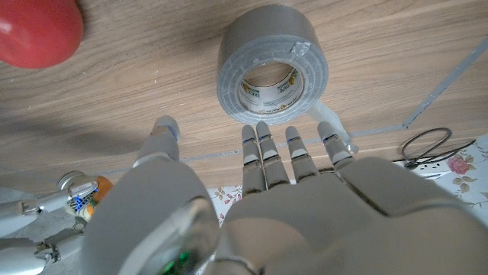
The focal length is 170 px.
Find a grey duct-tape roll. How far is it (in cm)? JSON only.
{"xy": [270, 37], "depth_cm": 16.0}
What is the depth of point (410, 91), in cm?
29.5
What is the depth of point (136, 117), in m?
0.321
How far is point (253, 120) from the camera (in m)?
0.253
